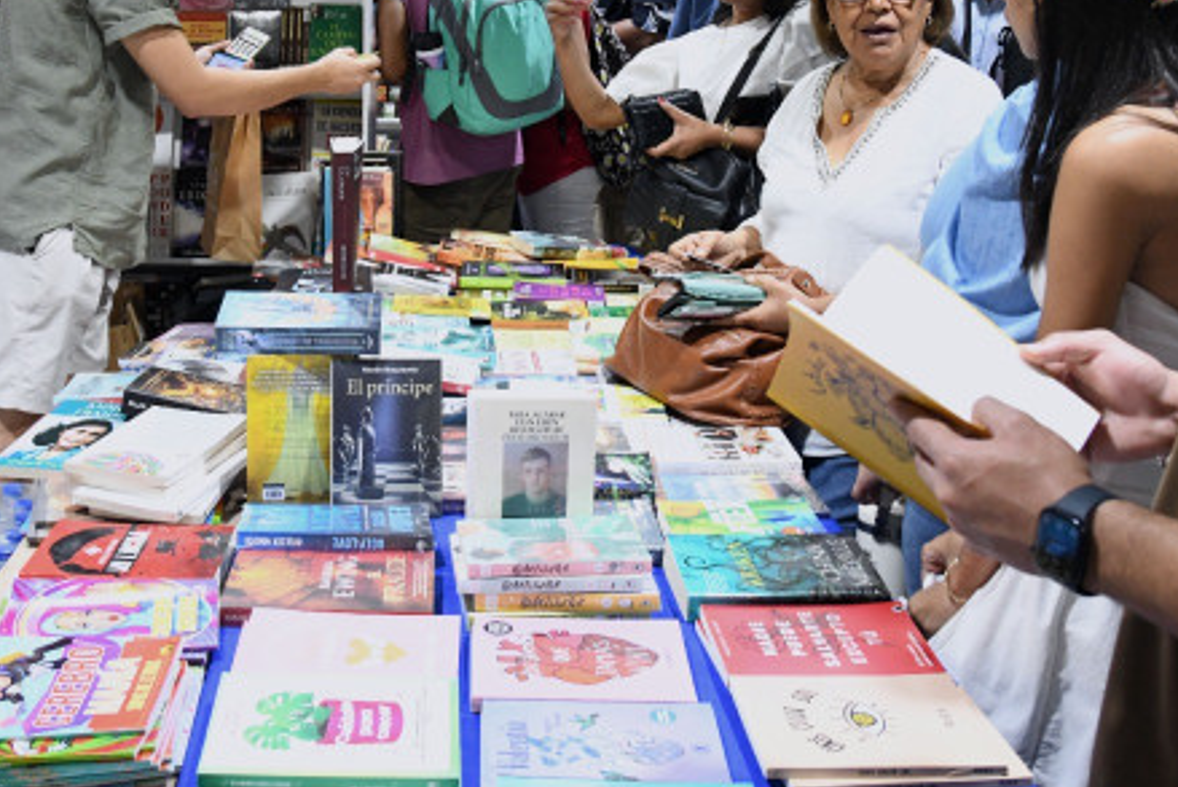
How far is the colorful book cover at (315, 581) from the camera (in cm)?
143.4
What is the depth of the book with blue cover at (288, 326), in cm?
232.2
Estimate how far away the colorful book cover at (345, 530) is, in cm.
154.8
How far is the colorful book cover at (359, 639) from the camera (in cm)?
131.7
